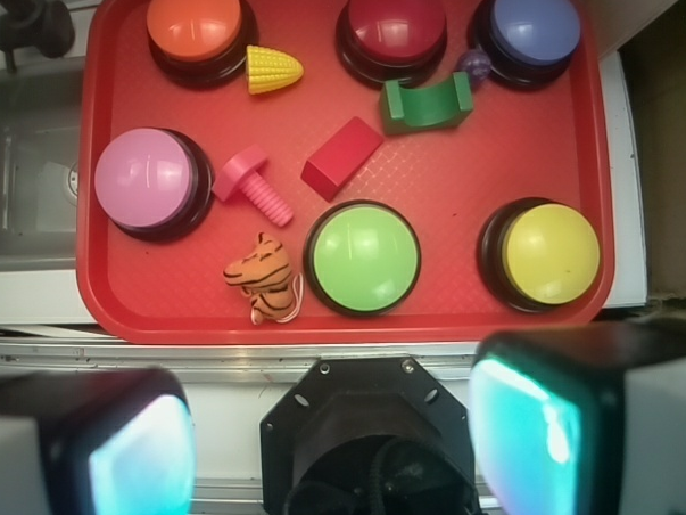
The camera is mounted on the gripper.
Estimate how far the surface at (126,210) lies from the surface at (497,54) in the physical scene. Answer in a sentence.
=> The straight-line distance between the surface at (497,54) and the surface at (126,210) is 29.5 centimetres.
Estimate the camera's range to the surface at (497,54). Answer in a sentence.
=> The surface at (497,54) has a depth from the camera of 27.9 centimetres.
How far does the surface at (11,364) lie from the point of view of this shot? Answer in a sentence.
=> Along the camera's viewing axis, the surface at (11,364) is 27.6 centimetres out.
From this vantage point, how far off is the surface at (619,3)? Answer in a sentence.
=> Measured from the camera, the surface at (619,3) is 25.1 centimetres away.
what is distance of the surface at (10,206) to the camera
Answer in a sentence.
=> The surface at (10,206) appears at a camera distance of 28.2 centimetres.
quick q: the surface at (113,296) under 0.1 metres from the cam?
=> Nope.
